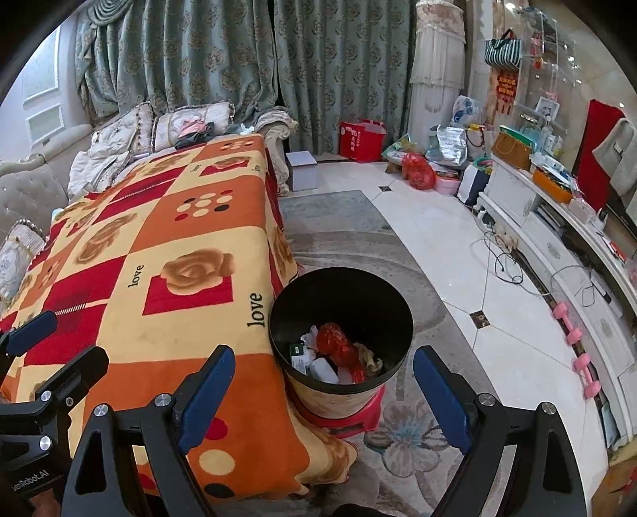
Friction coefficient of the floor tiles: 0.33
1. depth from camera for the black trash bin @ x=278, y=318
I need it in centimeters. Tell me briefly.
That's 35.3 cm.
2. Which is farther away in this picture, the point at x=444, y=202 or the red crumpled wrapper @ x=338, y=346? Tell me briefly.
I think the point at x=444, y=202.
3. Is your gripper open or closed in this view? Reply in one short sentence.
My gripper is open.
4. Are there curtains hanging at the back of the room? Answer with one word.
Yes
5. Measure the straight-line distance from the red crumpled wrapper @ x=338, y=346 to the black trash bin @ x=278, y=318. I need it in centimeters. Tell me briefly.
I'd say 13.3 cm.
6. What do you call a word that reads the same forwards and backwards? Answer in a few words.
A palindrome
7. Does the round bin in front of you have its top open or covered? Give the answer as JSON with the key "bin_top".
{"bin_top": "open"}
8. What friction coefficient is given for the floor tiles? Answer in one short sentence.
The floor tiles have a friction coefficient of 0.33.
